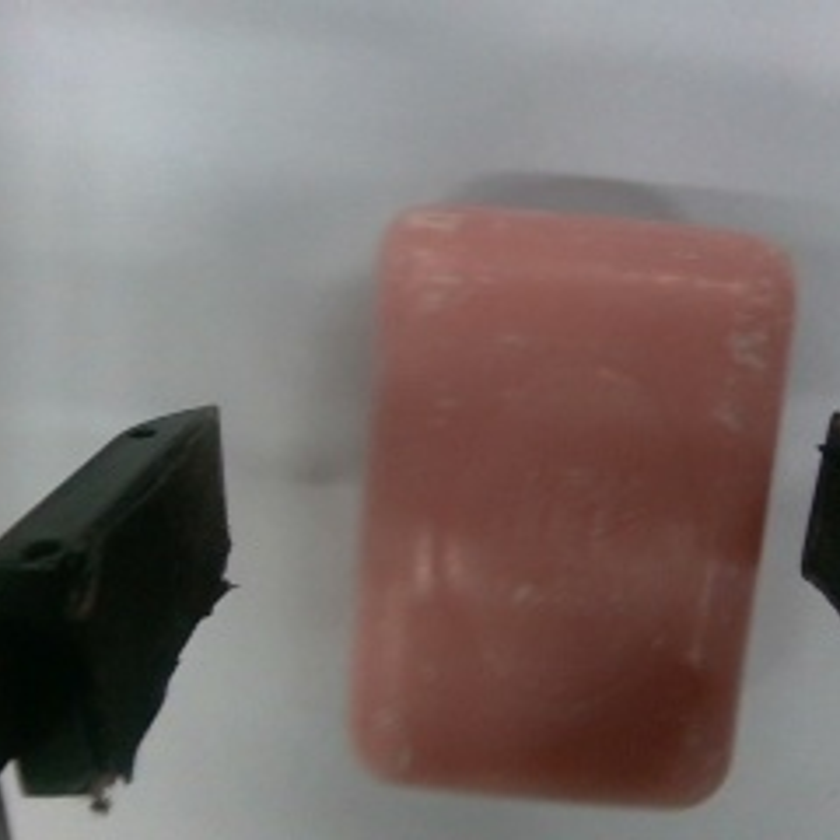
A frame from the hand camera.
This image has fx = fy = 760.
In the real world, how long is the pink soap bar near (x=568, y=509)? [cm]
Around 7.3 cm long.
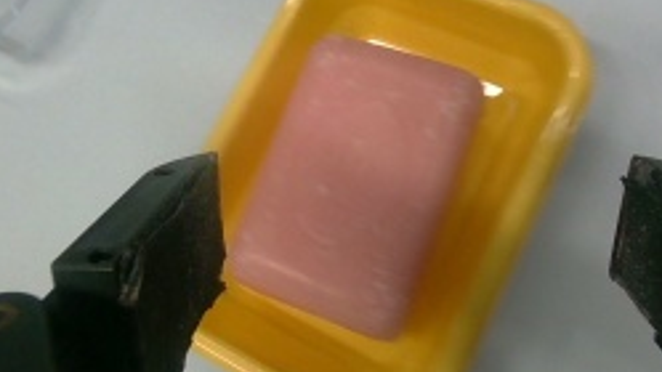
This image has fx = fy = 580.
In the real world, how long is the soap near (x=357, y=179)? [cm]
Around 7.5 cm long.
